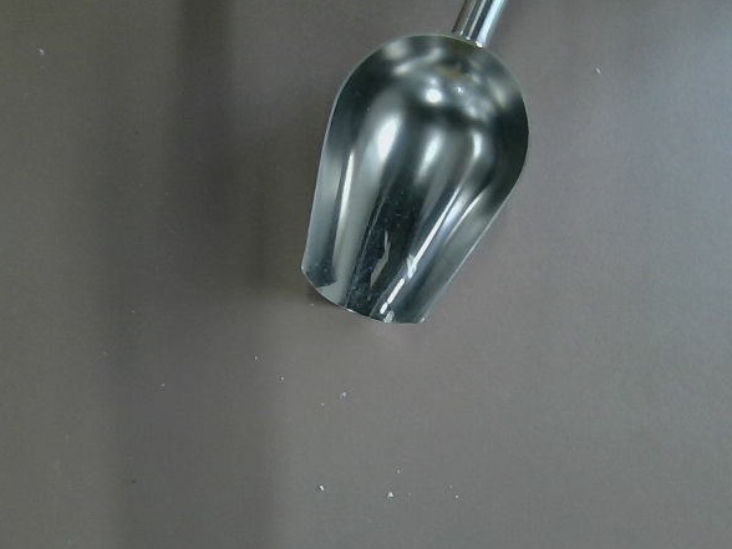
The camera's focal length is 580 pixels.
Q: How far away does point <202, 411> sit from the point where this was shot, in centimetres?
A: ~32.4 centimetres
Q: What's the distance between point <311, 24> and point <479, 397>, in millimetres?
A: ~225 millimetres
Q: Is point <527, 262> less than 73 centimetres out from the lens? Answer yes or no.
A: yes
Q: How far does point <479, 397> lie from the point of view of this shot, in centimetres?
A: ~32.5 centimetres
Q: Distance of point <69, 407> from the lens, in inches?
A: ~12.7 inches
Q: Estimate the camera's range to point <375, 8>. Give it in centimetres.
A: ~31.2 centimetres
